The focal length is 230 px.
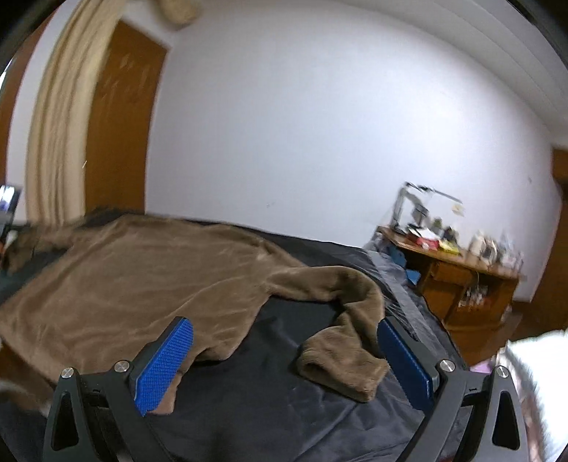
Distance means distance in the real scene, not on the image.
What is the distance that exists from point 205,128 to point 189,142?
195 mm

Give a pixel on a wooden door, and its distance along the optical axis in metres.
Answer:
(119, 134), 1.301 metres

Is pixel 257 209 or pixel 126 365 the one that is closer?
pixel 126 365

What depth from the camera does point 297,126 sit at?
1757mm

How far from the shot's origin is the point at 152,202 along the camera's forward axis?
1.951m

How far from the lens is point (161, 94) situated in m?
1.641

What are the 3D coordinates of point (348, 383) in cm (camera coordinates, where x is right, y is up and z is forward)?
(7.7, -17.7, 21.5)

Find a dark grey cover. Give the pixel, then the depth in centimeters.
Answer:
(281,415), 18.4 centimeters

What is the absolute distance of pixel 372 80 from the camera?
159.8cm

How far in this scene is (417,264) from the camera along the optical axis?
5.121 ft

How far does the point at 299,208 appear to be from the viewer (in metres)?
1.948

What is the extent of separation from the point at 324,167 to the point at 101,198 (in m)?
1.809

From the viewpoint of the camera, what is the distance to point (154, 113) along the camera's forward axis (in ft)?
5.502

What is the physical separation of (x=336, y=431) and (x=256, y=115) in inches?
78.35

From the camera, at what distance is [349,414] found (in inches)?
7.40

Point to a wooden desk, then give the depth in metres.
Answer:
(463, 283), 1.403 metres

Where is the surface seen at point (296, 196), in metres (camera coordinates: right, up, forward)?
(0.110, 0.291, 1.925)

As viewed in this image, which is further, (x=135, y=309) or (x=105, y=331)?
(x=135, y=309)

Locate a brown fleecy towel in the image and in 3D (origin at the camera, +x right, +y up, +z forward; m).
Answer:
[134,283], at (-0.273, -0.089, 0.342)

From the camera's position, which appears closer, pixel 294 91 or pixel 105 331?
pixel 105 331

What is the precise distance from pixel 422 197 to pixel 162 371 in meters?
2.262
